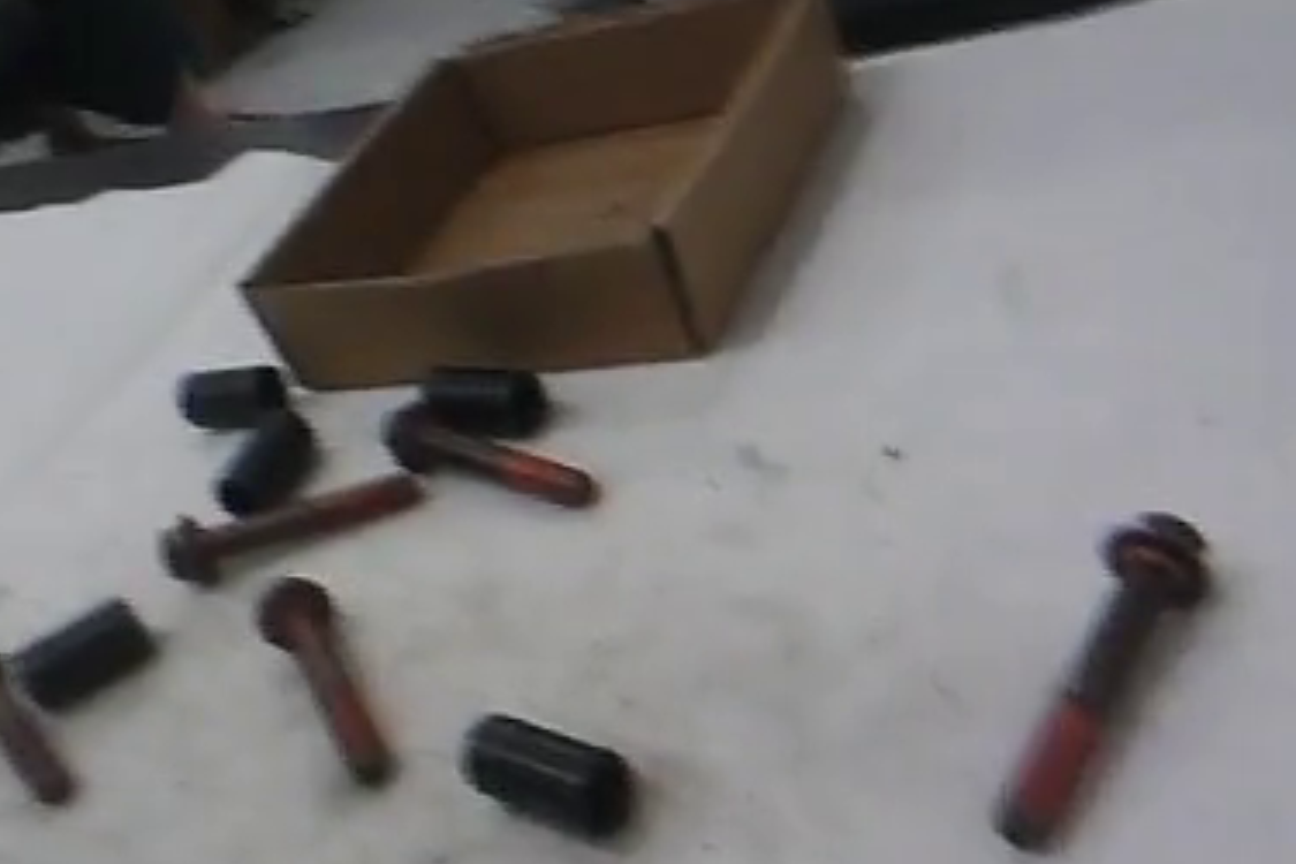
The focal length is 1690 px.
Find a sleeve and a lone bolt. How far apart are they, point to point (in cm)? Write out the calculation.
Sleeve: pixel (547, 768), depth ~ 34.5 cm
Lone bolt: pixel (1107, 682), depth ~ 31.7 cm
Gap across the image ~ 10.6 cm
Depth gap = 34.5 - 31.7 = 2.8 cm
Straight-line distance = sqrt(gap across the image**2 + depth gap**2) = sqrt(10.6**2 + 2.8**2) = 11.0 cm
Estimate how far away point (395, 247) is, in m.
0.579
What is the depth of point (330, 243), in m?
0.555
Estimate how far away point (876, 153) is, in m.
0.521
